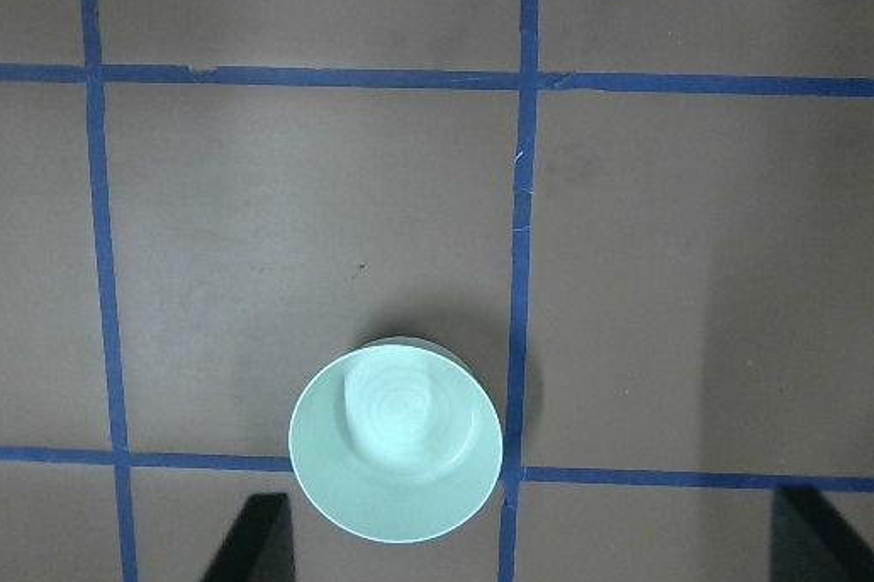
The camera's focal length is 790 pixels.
Please say whether the mint-green bowl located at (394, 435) lies to the right of the robot's hand.
A. No B. Yes
A
How far does the hand need to go straight ahead to be even with the mint-green bowl?
A. 12.4 in B. 6.6 in
A
